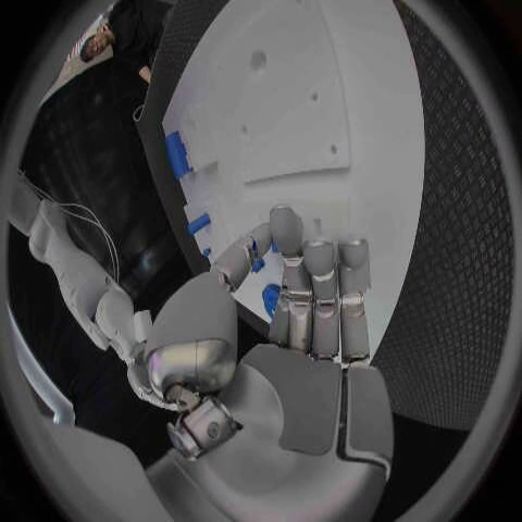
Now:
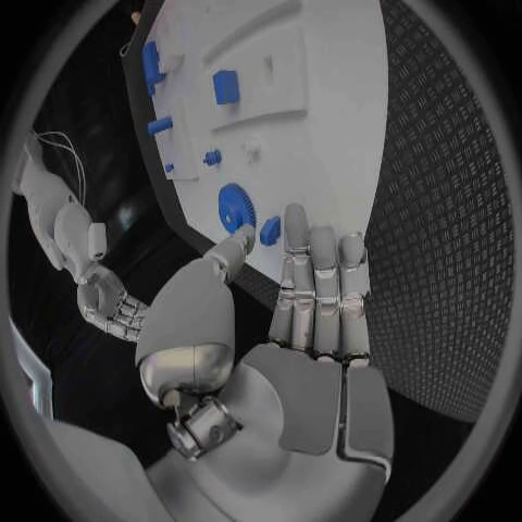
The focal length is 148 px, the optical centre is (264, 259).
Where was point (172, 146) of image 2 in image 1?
[210, 236]
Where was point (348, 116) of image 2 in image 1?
[380, 267]
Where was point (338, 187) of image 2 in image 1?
[368, 308]
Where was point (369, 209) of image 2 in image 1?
[389, 320]
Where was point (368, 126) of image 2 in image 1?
[394, 275]
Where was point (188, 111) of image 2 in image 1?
[225, 212]
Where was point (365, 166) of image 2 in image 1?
[389, 298]
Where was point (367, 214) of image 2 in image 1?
[387, 323]
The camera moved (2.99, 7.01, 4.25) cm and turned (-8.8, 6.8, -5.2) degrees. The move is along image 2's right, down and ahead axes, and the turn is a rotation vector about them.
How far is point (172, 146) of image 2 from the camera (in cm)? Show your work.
In image 1: (210, 236)
Lens distortion: too large to triangulate
Depth ≈ 19.7 cm
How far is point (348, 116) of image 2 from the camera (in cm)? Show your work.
In image 1: (380, 267)
Lens distortion: too large to triangulate
Depth ≈ 6.8 cm
